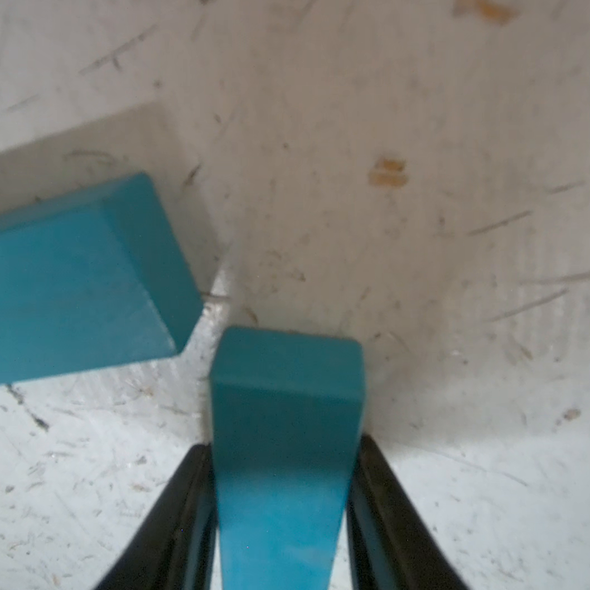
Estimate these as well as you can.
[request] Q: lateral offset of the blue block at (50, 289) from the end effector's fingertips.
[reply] 37 millimeters left.
